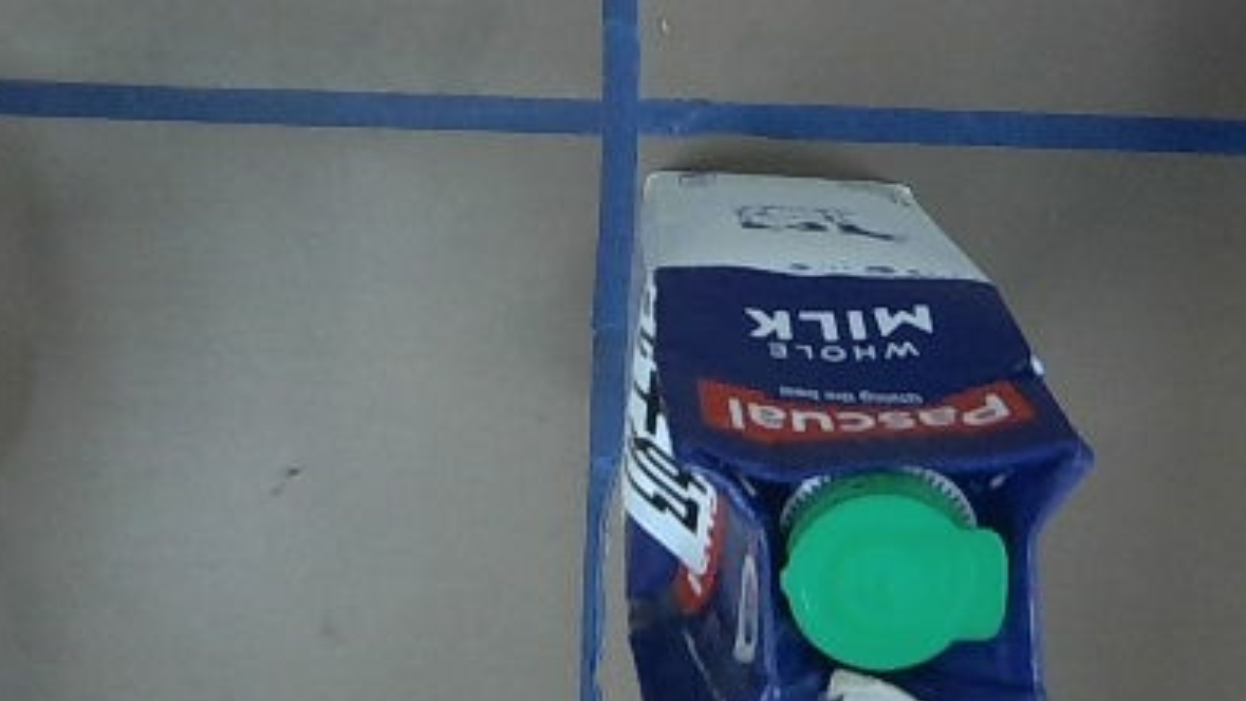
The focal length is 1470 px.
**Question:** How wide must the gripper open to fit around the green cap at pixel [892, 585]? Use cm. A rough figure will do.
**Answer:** Around 4 cm across.

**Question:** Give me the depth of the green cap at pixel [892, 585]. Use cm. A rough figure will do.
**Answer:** About 23 cm.

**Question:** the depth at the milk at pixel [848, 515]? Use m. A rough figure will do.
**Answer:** Its depth is about 0.23 m.

